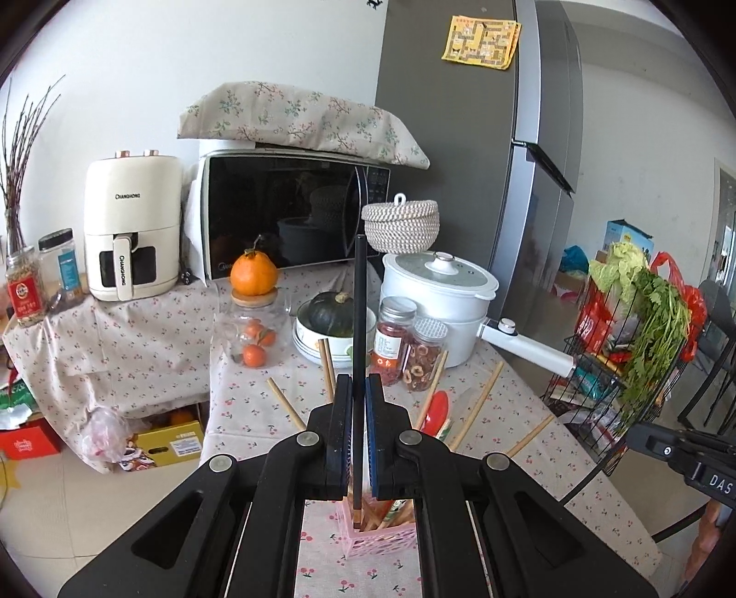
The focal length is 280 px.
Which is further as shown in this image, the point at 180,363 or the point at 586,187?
the point at 586,187

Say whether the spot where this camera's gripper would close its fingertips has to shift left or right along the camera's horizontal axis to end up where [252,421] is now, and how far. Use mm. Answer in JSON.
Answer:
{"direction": "left", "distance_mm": 159}

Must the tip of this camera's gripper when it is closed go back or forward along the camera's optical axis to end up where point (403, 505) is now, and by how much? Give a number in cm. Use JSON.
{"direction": "forward", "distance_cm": 7.6}

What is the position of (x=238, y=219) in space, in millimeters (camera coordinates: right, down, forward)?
(-235, -177, 493)

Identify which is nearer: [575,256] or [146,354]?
[146,354]

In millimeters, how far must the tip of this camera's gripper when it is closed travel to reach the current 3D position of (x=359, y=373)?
5

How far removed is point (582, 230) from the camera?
2.137 metres

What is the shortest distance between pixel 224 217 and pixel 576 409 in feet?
2.893

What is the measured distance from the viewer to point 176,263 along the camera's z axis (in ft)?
1.721

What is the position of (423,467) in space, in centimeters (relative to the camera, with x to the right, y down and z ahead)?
(1.6, 3.8, 6.0)

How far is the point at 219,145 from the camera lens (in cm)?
40.9

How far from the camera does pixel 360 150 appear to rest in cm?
57.2

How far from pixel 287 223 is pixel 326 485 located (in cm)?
58.4

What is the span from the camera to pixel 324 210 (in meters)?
0.623

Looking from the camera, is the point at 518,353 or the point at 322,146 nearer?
the point at 518,353

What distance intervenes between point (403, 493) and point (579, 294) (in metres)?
2.953

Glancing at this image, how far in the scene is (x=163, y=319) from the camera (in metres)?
0.501

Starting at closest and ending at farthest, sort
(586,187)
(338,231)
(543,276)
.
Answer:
(338,231)
(543,276)
(586,187)

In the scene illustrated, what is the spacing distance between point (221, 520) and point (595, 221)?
10.676 ft

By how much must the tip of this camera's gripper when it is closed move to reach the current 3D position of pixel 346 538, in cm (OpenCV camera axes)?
(-1.2, 17.3, 6.4)

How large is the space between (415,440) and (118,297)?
21.91 inches

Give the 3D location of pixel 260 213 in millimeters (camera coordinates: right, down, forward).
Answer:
(-201, -195, 521)

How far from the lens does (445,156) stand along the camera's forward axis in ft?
2.389

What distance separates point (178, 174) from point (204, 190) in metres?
0.131

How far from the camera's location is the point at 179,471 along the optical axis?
1.711 ft

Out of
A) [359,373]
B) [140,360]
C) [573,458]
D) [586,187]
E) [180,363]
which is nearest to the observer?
[359,373]

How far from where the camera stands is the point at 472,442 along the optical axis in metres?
0.385
